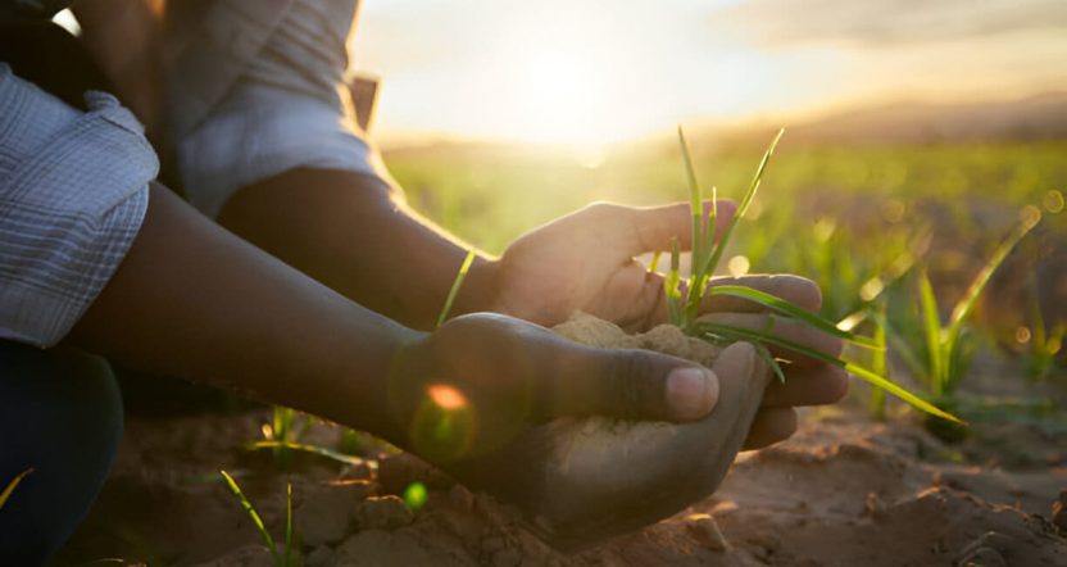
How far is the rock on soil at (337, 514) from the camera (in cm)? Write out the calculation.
Opposite edges: (297, 539), (372, 488)
True size ≈ 4.0 cm
Size in the image = √((372 − 297)² + (539 − 488)²) = 91 px
Focal length ≈ 1210 px
Depth = focal length × true size ÷ size in the image = 1210 × 4.0 ÷ 91 = 53.2 cm
